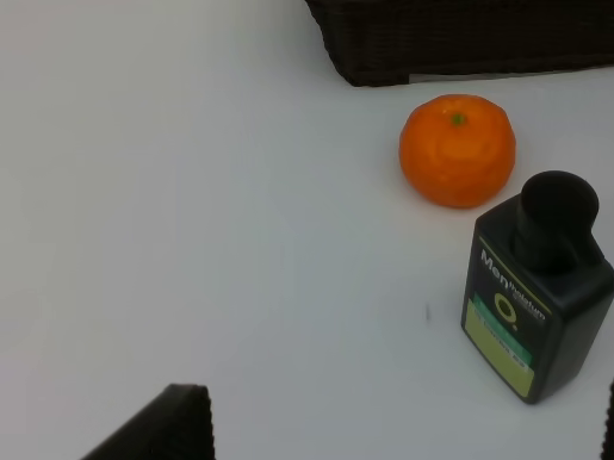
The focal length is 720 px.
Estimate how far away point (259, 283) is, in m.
0.432
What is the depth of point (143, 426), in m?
0.101
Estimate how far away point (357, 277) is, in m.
0.435
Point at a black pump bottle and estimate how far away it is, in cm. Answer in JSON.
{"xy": [537, 297], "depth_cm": 31.9}
